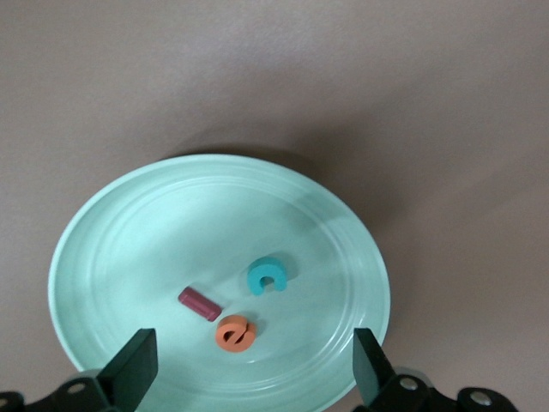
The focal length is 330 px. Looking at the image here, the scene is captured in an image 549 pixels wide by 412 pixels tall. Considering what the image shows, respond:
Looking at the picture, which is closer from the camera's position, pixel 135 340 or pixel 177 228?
pixel 135 340

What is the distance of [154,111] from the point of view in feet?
0.58

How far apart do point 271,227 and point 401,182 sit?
0.264ft

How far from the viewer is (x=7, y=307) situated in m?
0.22

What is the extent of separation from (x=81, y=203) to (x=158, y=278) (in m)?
0.06

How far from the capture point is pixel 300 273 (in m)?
0.21

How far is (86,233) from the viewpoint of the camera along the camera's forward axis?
0.18 metres

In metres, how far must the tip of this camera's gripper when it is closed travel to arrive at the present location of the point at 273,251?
0.05

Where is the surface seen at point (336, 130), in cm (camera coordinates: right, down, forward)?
(3.3, -4.3, 18.3)

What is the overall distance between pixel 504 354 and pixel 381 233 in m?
0.14

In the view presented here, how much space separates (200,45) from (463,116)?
0.15m

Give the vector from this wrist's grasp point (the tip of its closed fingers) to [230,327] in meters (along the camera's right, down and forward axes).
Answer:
(-0.020, 0.014, 0.050)

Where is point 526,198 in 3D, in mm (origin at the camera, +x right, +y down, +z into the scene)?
(151, -7, 200)

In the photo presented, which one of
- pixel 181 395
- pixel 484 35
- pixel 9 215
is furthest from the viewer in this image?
pixel 181 395

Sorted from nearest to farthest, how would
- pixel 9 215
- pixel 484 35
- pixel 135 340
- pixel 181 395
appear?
pixel 135 340
pixel 484 35
pixel 9 215
pixel 181 395

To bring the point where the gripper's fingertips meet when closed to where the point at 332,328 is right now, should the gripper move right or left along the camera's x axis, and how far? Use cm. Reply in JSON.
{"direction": "right", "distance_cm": 4.7}

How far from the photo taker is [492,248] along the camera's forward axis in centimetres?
21.1

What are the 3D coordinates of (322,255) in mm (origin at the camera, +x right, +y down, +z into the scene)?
(28, 28, 202)

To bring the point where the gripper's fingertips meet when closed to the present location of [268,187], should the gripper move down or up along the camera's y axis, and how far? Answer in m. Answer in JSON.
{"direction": "up", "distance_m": 0.074}

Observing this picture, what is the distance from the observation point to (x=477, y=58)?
172mm

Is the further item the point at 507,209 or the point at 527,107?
the point at 507,209

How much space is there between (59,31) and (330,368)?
0.25 metres

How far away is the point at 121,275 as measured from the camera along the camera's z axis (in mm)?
204

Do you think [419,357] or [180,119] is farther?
[419,357]

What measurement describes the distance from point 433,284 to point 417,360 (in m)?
0.07

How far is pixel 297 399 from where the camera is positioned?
0.23 metres

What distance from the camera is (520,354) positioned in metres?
0.24
